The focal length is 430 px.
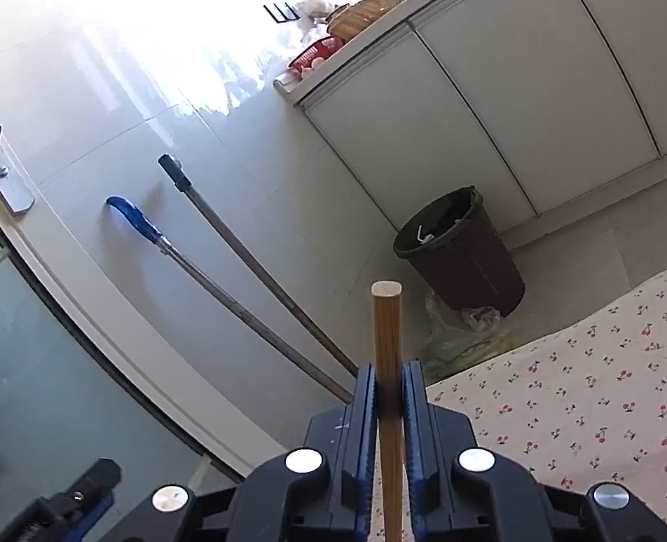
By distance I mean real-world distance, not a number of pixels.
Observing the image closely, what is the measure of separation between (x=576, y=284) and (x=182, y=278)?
886 millimetres

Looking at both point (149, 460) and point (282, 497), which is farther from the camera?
point (149, 460)

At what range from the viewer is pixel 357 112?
3.765ft

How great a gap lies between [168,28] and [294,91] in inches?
16.27

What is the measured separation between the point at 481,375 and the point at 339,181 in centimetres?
78.5

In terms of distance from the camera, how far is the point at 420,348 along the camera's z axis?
3.733 feet

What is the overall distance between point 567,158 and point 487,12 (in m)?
0.442

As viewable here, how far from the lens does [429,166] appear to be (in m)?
1.166

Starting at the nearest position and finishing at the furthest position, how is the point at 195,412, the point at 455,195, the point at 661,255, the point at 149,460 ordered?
the point at 149,460 → the point at 195,412 → the point at 661,255 → the point at 455,195

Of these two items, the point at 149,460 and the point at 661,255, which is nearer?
the point at 149,460

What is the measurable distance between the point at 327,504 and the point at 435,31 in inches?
43.56

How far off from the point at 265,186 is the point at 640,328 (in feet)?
2.677

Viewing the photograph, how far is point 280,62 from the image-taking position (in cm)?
123.8

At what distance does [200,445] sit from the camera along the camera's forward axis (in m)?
0.517

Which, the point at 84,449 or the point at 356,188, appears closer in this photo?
the point at 84,449

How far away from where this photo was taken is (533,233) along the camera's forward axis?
1.172 metres

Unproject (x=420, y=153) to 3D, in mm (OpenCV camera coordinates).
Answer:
(237, -326, 1151)

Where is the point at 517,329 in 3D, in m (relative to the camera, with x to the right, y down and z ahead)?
(0.447, 0.144, 0.983)

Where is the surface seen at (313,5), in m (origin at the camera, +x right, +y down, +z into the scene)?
(-0.110, -1.035, 1.469)

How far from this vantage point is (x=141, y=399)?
49.0 cm

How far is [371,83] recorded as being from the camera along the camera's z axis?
108.4cm

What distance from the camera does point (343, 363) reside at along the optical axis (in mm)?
822

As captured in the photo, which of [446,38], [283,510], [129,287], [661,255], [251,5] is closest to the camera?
[283,510]
